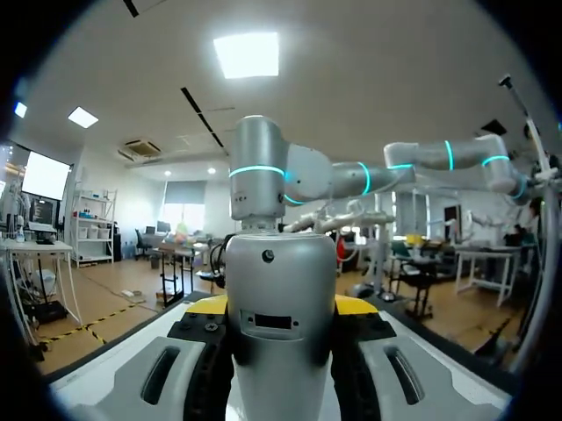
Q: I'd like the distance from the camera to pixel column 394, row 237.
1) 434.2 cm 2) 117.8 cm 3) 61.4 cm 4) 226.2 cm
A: 1) 434.2 cm
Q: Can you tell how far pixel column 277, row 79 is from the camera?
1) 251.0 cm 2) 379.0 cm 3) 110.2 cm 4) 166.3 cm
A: 4) 166.3 cm
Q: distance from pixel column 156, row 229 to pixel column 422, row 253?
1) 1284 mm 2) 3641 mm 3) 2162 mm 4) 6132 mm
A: 4) 6132 mm
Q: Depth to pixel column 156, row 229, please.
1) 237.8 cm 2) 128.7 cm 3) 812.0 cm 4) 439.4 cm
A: 4) 439.4 cm
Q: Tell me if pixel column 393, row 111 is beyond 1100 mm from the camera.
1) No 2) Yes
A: 2) Yes
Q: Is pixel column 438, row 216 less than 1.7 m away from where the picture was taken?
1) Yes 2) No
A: 2) No
